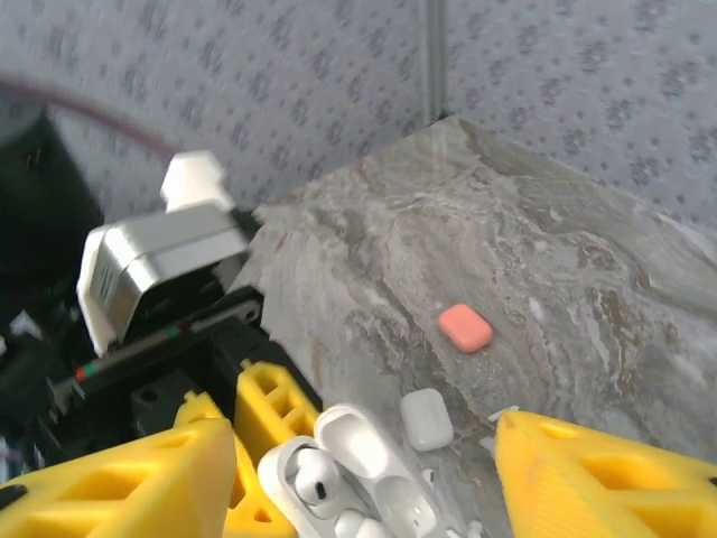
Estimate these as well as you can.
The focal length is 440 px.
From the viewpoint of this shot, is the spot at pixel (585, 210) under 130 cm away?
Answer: yes
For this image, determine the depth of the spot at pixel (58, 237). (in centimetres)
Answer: 18.9 cm
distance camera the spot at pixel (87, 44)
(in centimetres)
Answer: 55.3 cm
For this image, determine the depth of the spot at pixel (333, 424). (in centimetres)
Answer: 15.5 cm
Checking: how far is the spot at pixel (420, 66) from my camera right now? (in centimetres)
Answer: 85.6 cm
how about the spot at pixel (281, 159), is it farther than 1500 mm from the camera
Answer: no
